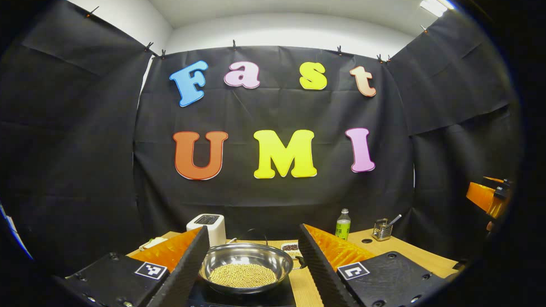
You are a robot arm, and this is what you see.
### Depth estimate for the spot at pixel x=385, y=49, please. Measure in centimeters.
154.9

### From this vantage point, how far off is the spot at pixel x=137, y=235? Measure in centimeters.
66.0

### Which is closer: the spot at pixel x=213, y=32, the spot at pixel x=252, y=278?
spot at pixel x=252, y=278

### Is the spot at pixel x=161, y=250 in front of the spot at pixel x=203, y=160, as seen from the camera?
Yes

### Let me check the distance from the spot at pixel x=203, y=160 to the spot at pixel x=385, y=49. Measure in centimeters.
249.5

